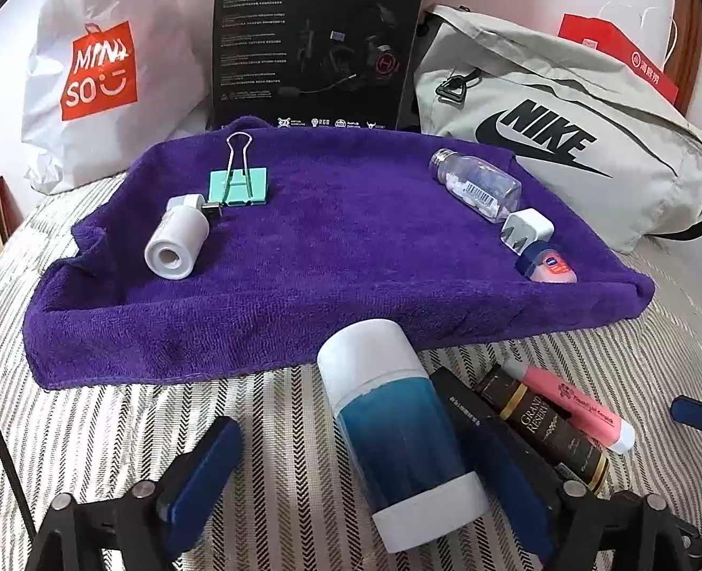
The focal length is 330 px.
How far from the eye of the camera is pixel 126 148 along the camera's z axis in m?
0.253

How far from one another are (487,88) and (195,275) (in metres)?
0.334

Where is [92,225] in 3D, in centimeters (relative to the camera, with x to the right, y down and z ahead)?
(-14.2, -4.0, 13.7)

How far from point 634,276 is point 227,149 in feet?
1.038

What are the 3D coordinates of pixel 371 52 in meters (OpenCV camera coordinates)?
(0.020, -0.250, 0.284)

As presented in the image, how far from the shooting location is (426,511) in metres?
0.072

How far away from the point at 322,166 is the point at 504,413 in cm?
23.3

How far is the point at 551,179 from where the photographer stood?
27.5cm

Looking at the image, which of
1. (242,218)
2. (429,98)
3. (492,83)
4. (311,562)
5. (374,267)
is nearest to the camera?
(311,562)

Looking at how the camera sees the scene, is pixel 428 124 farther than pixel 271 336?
Yes

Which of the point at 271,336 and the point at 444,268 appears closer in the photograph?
the point at 271,336

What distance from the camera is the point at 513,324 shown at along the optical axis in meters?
0.144

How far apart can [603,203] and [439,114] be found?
0.654 ft

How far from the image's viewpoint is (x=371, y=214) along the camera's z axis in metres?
0.220

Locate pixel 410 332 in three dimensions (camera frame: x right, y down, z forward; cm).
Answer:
(2.4, 1.9, 13.2)

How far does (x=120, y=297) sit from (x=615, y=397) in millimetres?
281

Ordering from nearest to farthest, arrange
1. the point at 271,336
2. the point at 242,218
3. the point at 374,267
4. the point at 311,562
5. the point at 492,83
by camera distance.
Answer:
the point at 311,562
the point at 271,336
the point at 374,267
the point at 242,218
the point at 492,83

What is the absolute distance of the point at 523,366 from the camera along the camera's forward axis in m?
0.134

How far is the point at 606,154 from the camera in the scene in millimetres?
226

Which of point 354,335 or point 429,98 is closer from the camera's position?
point 354,335

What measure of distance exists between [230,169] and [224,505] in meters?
0.202

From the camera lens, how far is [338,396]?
0.099m

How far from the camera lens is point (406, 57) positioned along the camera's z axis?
0.952 ft
